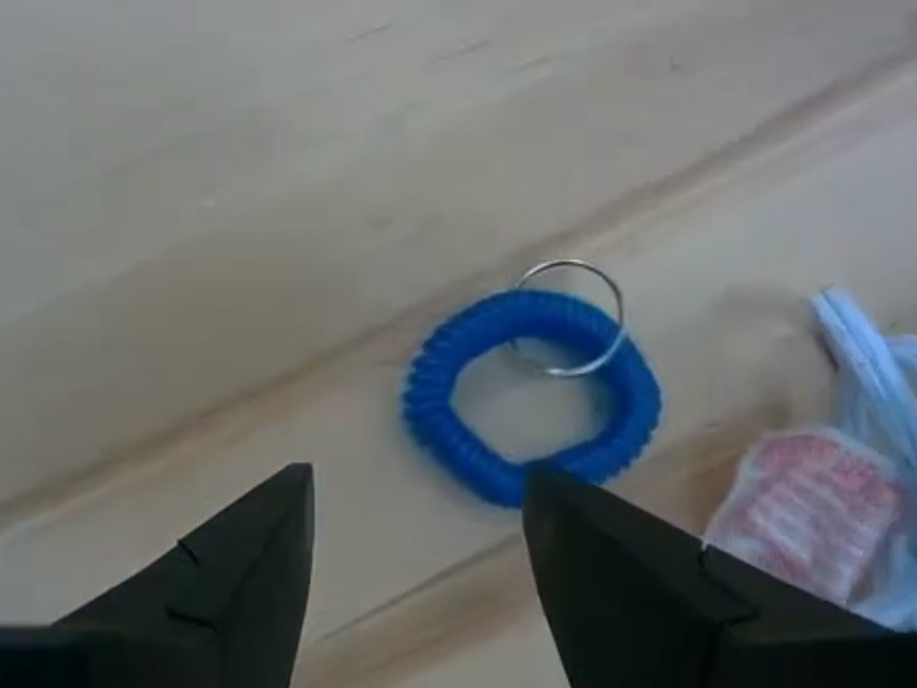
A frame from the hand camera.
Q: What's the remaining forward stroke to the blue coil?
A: 3.4 cm from the fingertips.
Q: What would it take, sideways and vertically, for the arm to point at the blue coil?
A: 2.2 cm right and 2.1 cm up, roughly.
